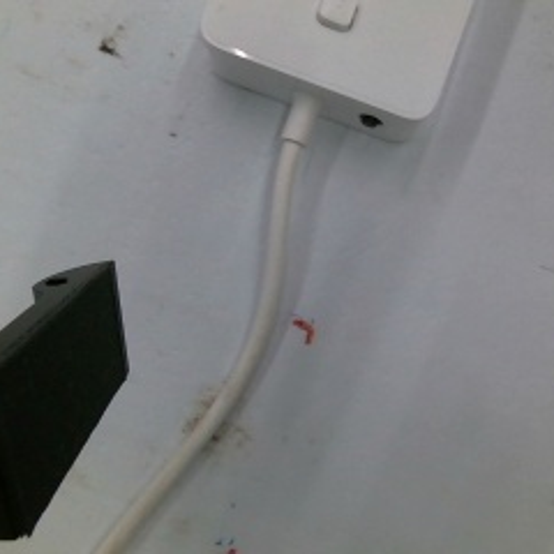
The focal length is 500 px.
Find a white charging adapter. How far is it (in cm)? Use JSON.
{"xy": [361, 51], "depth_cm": 17.1}
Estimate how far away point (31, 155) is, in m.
0.20
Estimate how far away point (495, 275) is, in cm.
20.2
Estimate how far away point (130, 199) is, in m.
0.20
